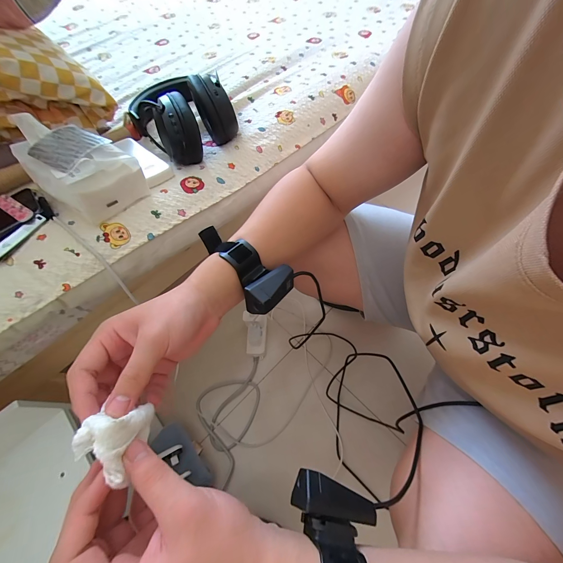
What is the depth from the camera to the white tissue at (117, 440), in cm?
19.9
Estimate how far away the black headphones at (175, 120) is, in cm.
45.7
